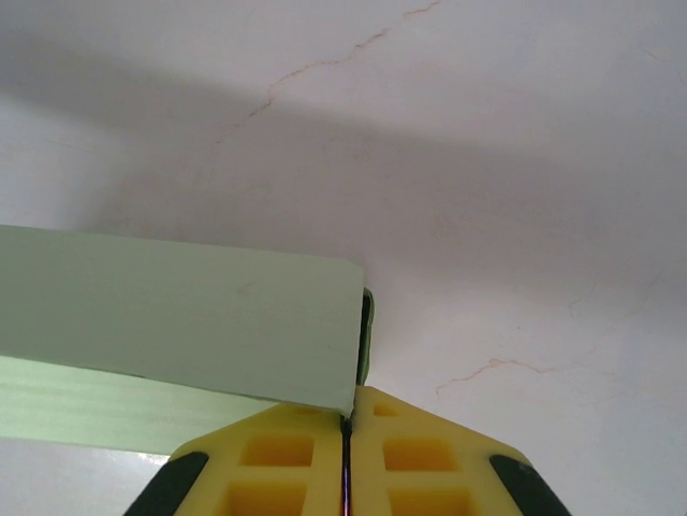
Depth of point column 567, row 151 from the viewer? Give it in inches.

Point column 567, row 151 sits about 7.7 inches away.

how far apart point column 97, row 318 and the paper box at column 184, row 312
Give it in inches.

Close to 0.7 inches.

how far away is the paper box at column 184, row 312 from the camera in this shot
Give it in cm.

It's 8.7 centimetres away.

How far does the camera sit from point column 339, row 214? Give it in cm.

It's roughly 20.2 centimetres from the lens.

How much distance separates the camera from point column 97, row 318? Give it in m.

It's roughly 0.085 metres from the lens.

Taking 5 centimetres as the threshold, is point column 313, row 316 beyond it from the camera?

Yep.

